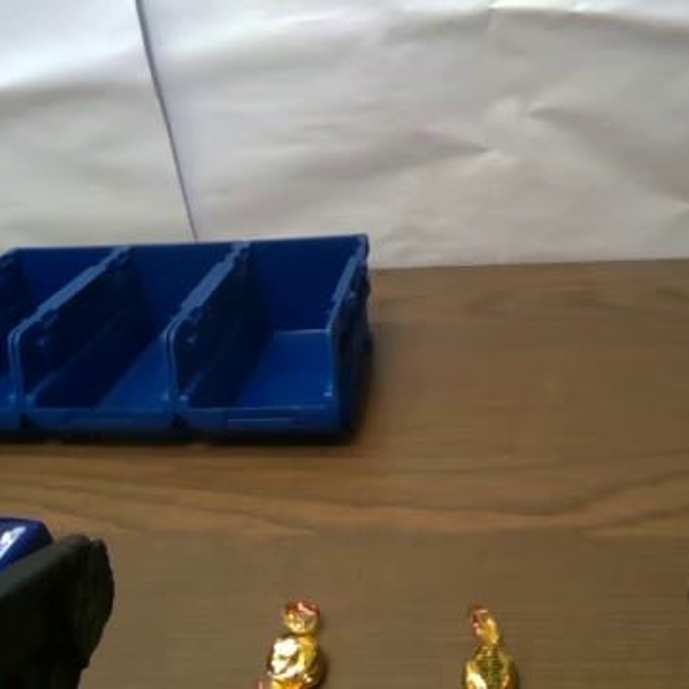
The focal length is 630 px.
(1) Specify the displacement of the fingertips to the gold-wrapped candy located at (494, 653), resolved along the gripper's left-right, up-down and forward-back axes. Roughly is fine.
Solution: Right: 0.03 m, down: 0.15 m, forward: 0.09 m
(2) How far to the left or right of where the gripper is pointing is the blue box located at (31, 322)? Roughly is fine.
Solution: Left: 0.23 m
(3) Moving forward 0.26 m along where it's aimed, does the hand stay short of the blue pack located at (0, 538)? Yes or no?
Solution: No
(4) How far apart sideways are the gripper tips and the blue pack located at (0, 538), and in what direction? Roughly is fine.
Solution: Left: 0.20 m
(5) How far ahead of the fingertips, along the approach axis, is the blue box located at (31, 322)? Roughly is fine.
Solution: 0.26 m
